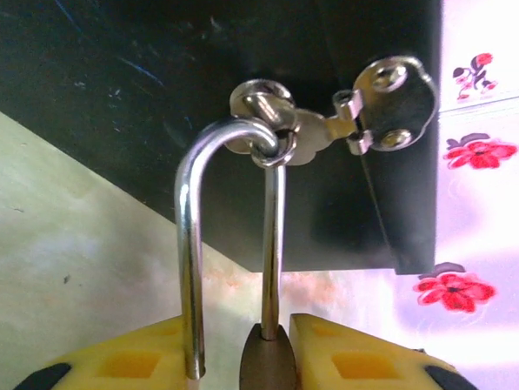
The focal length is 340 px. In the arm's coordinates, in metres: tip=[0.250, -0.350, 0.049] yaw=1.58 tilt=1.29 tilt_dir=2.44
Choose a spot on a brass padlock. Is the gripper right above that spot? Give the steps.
Brass padlock: at (267, 371)
Spot straight below the gripper: (145, 308)
Offset right in the image ≈ -0.018 m (measured in the arm's xy plane; from this camera angle, the point appears right of the landing spot)
Offset up in the image ≈ -0.013 m
Image right, in the arm's axes = (cos(yaw), sin(yaw)) = (cos(1.58), sin(1.58)) = (-0.009, 1.000)
Image up, in the arm's axes = (-sin(yaw), cos(yaw)) = (-1.000, -0.009)
Move = offset right × image right + offset up × image up = -0.018 × (-0.009, 1.000) + (-0.013) × (-1.000, -0.009) = (0.013, -0.018) m
Goal = tip + move = (0.250, -0.350) + (0.013, -0.018) = (0.263, -0.368) m
Distance to move = √(0.013² + (-0.018)²) = 0.022 m
Lined up (within 0.02 m)? 0.022 ≥ 0.02, so no
